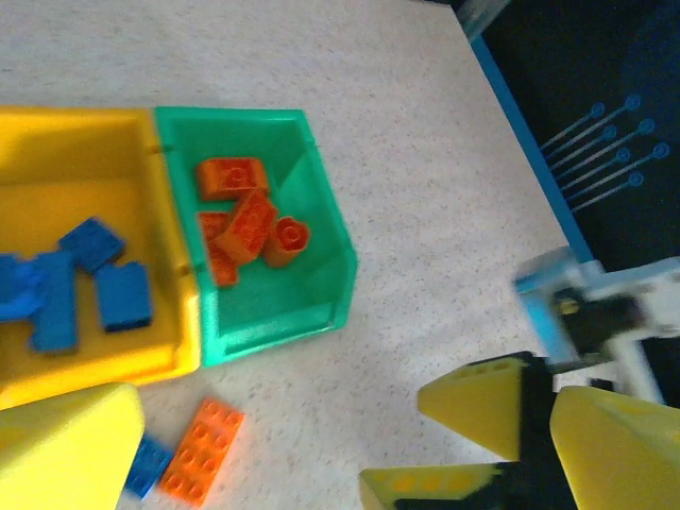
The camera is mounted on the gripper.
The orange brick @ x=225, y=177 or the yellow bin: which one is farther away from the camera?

the orange brick

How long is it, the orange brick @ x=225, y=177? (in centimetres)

5.8 centimetres

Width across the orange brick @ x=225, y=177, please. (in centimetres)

3.6 centimetres

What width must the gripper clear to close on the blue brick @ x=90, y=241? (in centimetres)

3.2 centimetres

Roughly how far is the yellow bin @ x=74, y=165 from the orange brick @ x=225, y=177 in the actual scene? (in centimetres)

11.1 centimetres

